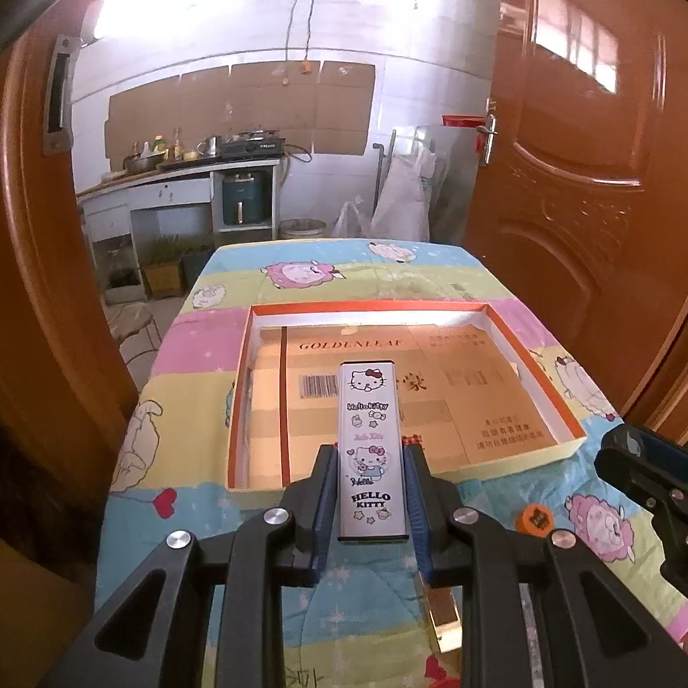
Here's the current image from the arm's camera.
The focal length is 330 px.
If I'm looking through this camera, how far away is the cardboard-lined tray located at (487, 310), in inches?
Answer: Measured from the camera, the cardboard-lined tray located at (487, 310) is 16.1 in away.
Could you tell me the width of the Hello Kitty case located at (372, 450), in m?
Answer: The width across the Hello Kitty case located at (372, 450) works out to 0.024 m.
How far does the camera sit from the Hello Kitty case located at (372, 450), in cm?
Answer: In camera coordinates, the Hello Kitty case located at (372, 450) has a depth of 11.8 cm.
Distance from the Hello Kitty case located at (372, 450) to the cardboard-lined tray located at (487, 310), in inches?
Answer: Measured point to point, the cardboard-lined tray located at (487, 310) and the Hello Kitty case located at (372, 450) are 13.6 in apart.
